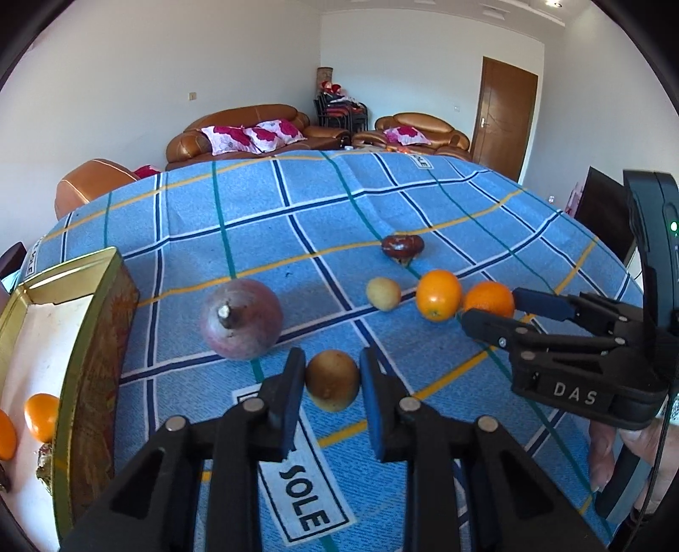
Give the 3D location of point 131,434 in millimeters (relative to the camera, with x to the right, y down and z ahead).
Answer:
(-123, 88, 105)

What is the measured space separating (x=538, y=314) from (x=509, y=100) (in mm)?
4242

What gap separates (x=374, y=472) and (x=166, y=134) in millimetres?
2761

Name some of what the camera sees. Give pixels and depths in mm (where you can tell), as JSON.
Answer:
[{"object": "gold tin box", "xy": [91, 340]}, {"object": "small brown kiwi", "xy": [332, 380], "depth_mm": 105}, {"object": "blue checked cloth", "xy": [263, 238], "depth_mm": 256}]

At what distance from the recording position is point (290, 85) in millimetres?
2754

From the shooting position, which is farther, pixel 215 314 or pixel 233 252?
pixel 233 252

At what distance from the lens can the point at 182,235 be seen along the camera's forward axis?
0.795 feet

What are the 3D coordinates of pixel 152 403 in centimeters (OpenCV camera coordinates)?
(-11.3, 7.1, 12.3)

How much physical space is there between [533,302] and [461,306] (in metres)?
0.063

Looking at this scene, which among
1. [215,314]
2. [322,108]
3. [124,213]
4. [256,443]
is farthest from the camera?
[322,108]

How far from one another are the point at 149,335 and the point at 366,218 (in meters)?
0.250

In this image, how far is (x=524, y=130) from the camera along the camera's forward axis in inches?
96.96

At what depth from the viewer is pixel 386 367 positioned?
0.156 meters

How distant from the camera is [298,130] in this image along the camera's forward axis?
8.408 feet

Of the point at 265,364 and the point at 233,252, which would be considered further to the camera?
the point at 233,252

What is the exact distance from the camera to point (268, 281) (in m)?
0.214

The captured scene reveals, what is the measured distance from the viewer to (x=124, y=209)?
0.229 meters

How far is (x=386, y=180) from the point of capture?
325 millimetres
